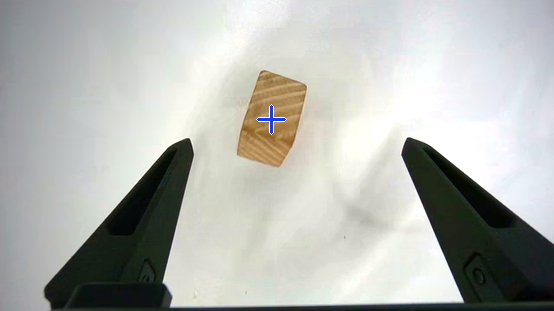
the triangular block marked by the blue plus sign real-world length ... 48mm
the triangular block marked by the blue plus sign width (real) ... 25mm
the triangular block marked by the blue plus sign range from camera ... 132mm
